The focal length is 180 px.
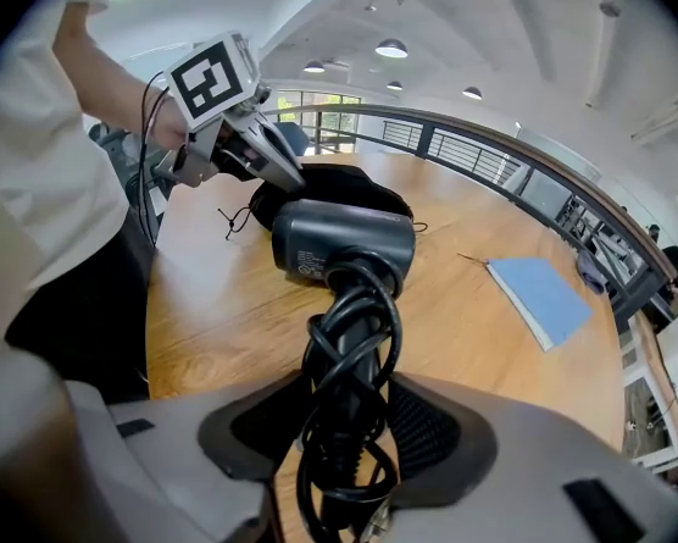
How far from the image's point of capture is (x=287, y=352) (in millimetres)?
136

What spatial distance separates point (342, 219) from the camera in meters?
0.13

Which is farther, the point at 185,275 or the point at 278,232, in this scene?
the point at 185,275

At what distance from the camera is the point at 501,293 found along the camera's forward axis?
19.0 centimetres

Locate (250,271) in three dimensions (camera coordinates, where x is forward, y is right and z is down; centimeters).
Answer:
(19.6, -9.9, -0.1)

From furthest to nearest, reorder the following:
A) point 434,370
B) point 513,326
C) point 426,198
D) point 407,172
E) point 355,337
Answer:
point 407,172
point 426,198
point 513,326
point 434,370
point 355,337

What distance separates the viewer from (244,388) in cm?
6.7

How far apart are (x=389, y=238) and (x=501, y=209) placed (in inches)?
22.89

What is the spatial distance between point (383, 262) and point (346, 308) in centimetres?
4.0

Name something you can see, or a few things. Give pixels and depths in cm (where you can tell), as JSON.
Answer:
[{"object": "compact black plastic hair dryer", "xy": [344, 243], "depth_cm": 12.7}, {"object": "black cord", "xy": [350, 365]}]

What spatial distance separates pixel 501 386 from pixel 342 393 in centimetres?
15.1

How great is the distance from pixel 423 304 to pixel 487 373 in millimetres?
91

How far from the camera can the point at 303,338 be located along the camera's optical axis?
0.14 meters

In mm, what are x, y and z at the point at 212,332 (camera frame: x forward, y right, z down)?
(142, -113, 53)

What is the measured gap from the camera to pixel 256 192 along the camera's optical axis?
9.15 inches

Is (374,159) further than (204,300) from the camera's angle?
Yes

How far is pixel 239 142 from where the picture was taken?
15.6 cm

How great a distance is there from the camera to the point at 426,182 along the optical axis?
19.05 inches
